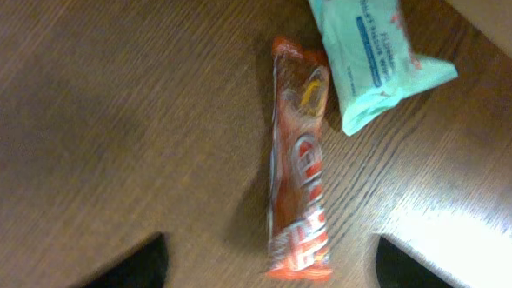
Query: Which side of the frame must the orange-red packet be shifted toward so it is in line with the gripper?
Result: left
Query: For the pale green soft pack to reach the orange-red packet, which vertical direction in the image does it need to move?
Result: down
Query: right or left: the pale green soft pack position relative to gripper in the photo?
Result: right
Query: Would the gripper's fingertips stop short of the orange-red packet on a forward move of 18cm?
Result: Nope.
